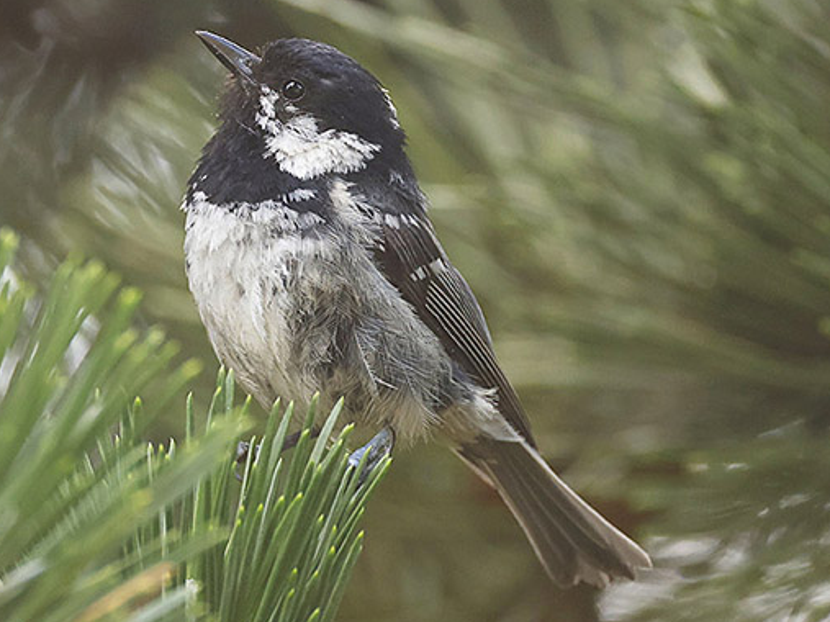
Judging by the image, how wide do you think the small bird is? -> 3.9 centimeters
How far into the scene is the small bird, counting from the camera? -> 31.7 centimeters
